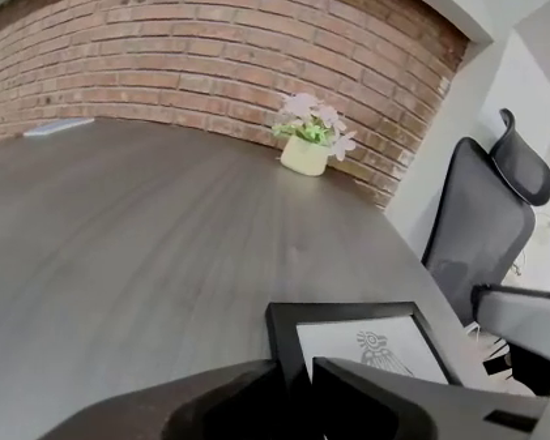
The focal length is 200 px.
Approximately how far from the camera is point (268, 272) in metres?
0.163

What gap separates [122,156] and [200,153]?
0.501ft

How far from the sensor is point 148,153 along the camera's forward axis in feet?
1.131

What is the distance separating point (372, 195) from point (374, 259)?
0.576 meters

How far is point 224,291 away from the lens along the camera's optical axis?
13.3cm

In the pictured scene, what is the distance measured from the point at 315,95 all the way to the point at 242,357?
2.319ft

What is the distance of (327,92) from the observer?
585 mm

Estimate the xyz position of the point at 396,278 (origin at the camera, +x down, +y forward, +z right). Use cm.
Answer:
(6.9, 21.0, 15.1)

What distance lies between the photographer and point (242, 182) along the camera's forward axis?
12.78 inches

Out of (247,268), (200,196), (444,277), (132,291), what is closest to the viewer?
(132,291)

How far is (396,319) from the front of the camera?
13.0 centimetres

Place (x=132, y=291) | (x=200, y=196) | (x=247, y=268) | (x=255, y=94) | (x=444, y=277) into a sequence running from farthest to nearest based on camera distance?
(x=255, y=94)
(x=444, y=277)
(x=200, y=196)
(x=247, y=268)
(x=132, y=291)

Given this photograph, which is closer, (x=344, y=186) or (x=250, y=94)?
(x=344, y=186)

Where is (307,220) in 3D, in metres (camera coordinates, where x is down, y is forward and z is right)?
(-0.001, 0.271, 0.045)

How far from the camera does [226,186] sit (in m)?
0.295

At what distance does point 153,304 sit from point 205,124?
677 mm

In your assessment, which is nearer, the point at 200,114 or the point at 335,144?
the point at 335,144

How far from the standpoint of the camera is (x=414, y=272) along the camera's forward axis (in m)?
0.240

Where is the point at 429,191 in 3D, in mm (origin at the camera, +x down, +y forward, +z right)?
(-113, 540, 493)

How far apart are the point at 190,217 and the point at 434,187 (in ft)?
2.226

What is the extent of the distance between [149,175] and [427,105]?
84.2 centimetres

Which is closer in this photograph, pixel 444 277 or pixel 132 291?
pixel 132 291

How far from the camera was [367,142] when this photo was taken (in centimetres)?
64.6
